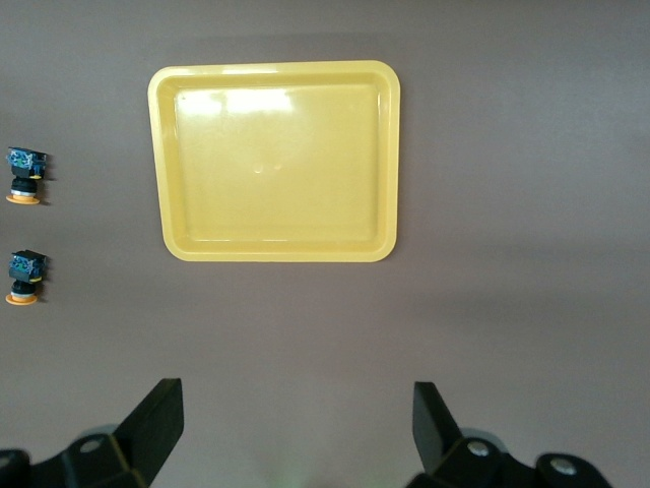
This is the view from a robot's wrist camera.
Need depth of the spot at (31, 145) from the camera. Use metres. Use a full sentence.
=> Looking through the camera, the spot at (31, 145) is about 0.573 meters away.
Using depth, how far is the spot at (62, 41) from the yellow tray located at (274, 164)? Use metres. Use a full sentence.
=> Between the spot at (62, 41) and the yellow tray located at (274, 164), the distance is 0.335 meters.
Distance from the spot at (433, 413) to the spot at (336, 289)? Use metres. Use a full sentence.
=> distance from the spot at (336, 289) to the spot at (433, 413) is roughly 0.470 meters
